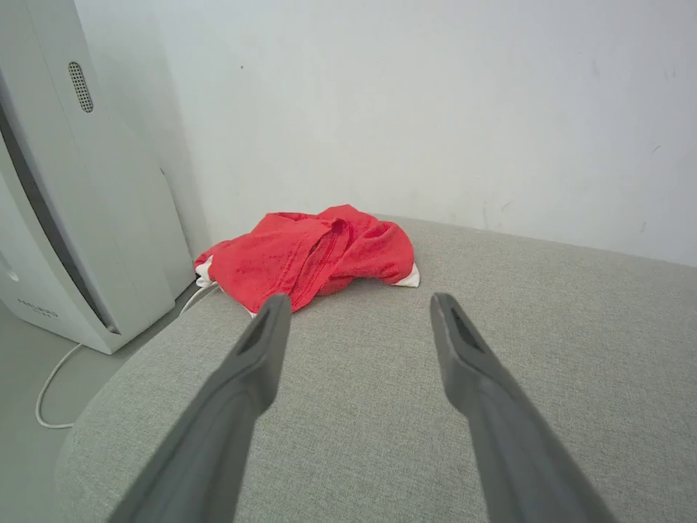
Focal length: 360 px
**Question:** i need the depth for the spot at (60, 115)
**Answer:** From the lens, the spot at (60, 115) is about 63.6 centimetres away.

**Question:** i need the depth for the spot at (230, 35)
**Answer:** From the lens, the spot at (230, 35) is about 71.1 centimetres away.

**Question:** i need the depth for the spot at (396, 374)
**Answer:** From the lens, the spot at (396, 374) is about 29.1 centimetres away.

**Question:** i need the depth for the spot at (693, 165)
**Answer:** From the lens, the spot at (693, 165) is about 49.7 centimetres away.

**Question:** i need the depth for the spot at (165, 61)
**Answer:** From the lens, the spot at (165, 61) is about 80.4 centimetres away.

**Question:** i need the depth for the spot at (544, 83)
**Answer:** From the lens, the spot at (544, 83) is about 53.2 centimetres away.

